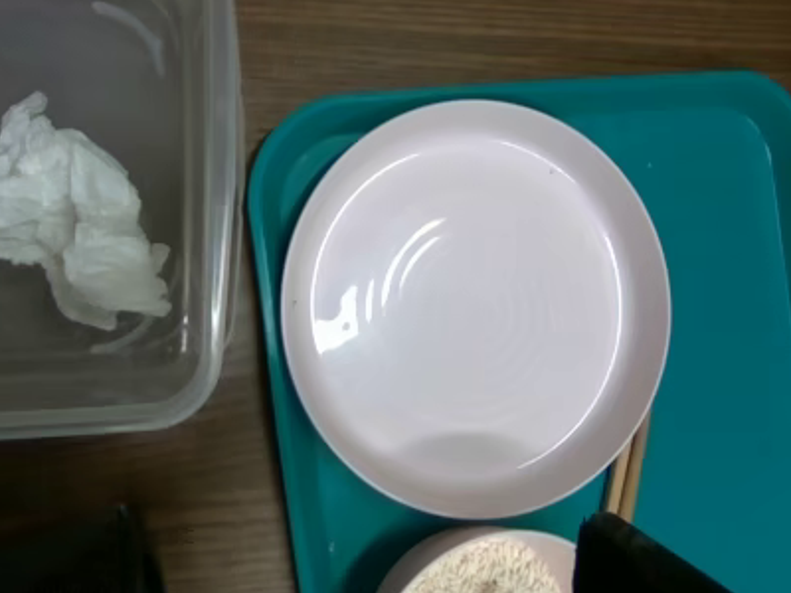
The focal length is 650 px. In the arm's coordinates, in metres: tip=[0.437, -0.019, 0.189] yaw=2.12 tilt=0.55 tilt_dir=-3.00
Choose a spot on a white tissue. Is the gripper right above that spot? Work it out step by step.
White tissue: at (38, 206)
Spot straight below the gripper: (252, 406)
Gap right in the image ≈ -0.081 m
Gap up in the image ≈ 0.075 m
Image right, in the arm's axes = (cos(yaw), sin(yaw)) = (cos(2.12), sin(2.12)) = (-0.522, 0.853)
Image up, in the arm's axes = (-sin(yaw), cos(yaw)) = (-0.853, -0.522)
Move = gap right × image right + gap up × image up = -0.081 × (-0.522, 0.853) + 0.075 × (-0.853, -0.522) = (-0.022, -0.108) m
New position = tip + move = (0.437, -0.019) + (-0.022, -0.108) = (0.415, -0.127) m
Length of the move = √((-0.022)² + (-0.108)²) = 0.110 m
Lined up (within 0.02 m)? 0.110 ≥ 0.02, so no
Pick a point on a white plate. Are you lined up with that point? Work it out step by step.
White plate: at (473, 307)
Spot straight below the gripper: (252, 406)
Gap right in the image ≈ 0.100 m
Gap up in the image ≈ 0.045 m
Image right, in the arm's axes = (cos(yaw), sin(yaw)) = (cos(2.12), sin(2.12)) = (-0.522, 0.853)
Image up, in the arm's axes = (-sin(yaw), cos(yaw)) = (-0.853, -0.522)
Move = gap right × image right + gap up × image up = 0.100 × (-0.522, 0.853) + 0.045 × (-0.853, -0.522) = (-0.091, 0.062) m
New position = tip + move = (0.437, -0.019) + (-0.091, 0.062) = (0.346, 0.043) m
Length of the move = √((-0.091)² + 0.062²) = 0.110 m
Lined up (within 0.02 m)? 0.110 ≥ 0.02, so no
